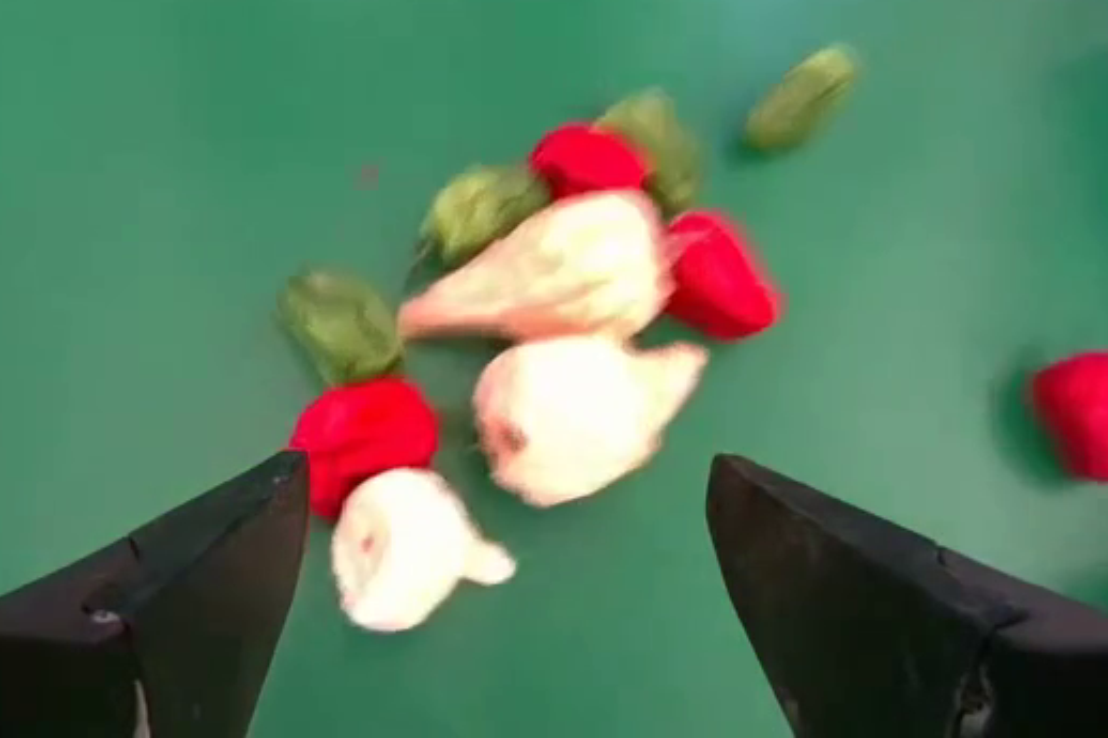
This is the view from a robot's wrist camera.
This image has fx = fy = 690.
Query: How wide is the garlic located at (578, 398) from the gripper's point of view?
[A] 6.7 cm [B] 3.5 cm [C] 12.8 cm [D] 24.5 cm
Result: B
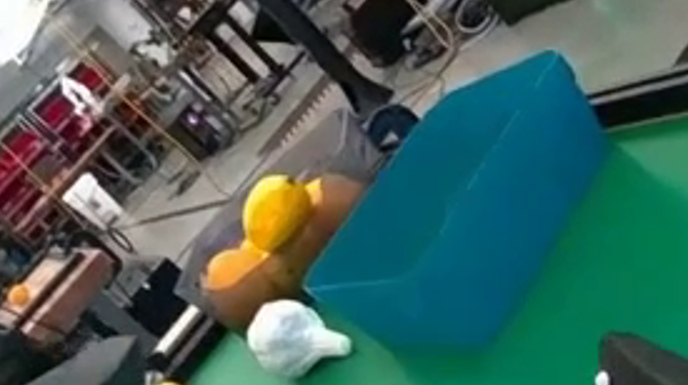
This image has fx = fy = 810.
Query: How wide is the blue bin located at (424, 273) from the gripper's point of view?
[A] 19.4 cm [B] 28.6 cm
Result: A
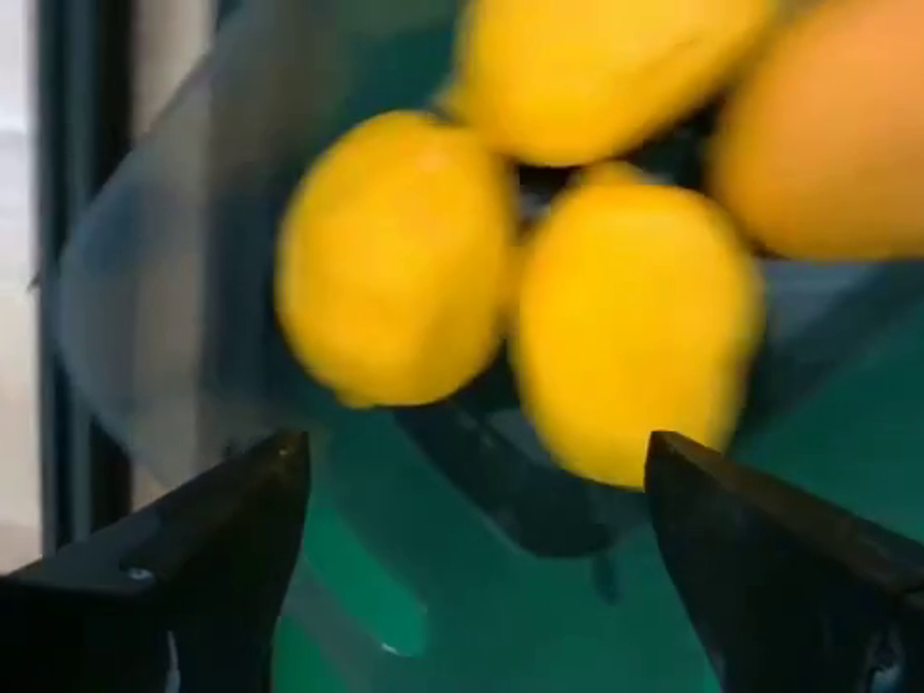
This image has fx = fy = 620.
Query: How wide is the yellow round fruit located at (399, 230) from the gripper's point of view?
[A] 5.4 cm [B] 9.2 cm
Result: A
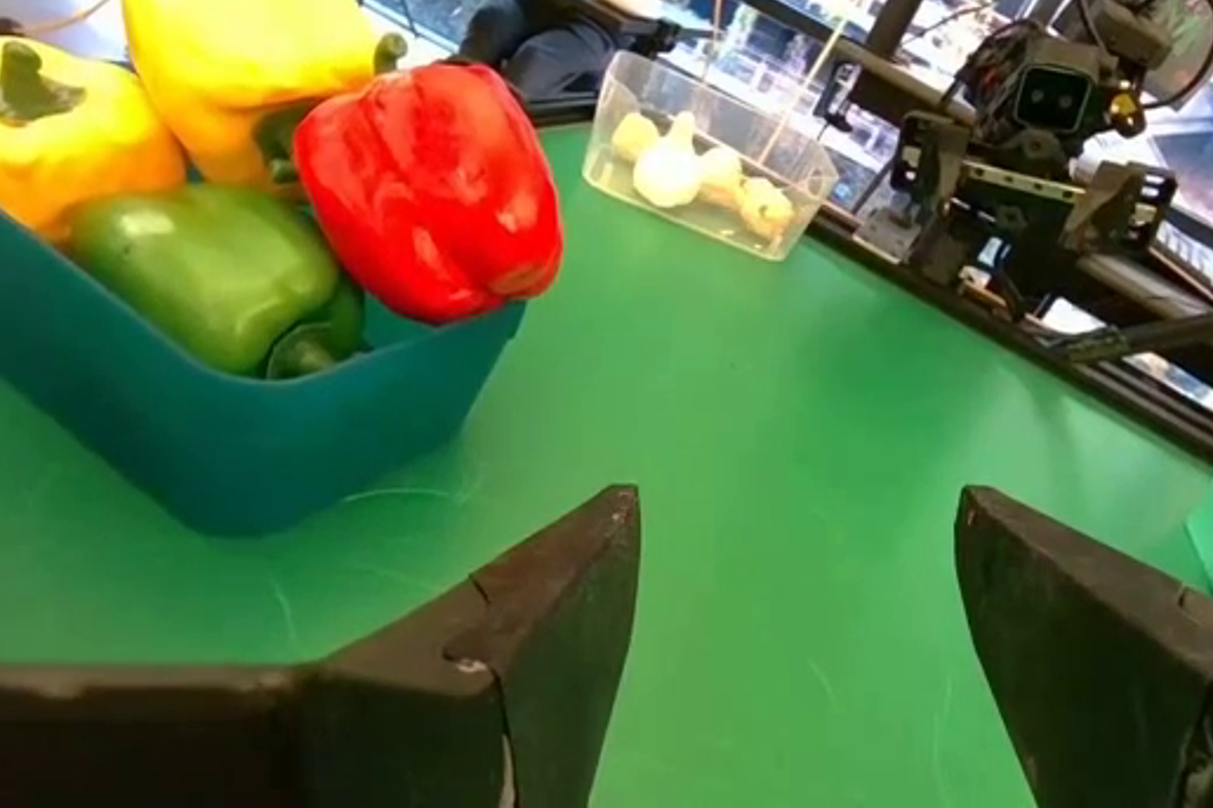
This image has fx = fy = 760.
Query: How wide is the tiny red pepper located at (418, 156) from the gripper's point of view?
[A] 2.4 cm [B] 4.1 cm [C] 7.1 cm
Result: C
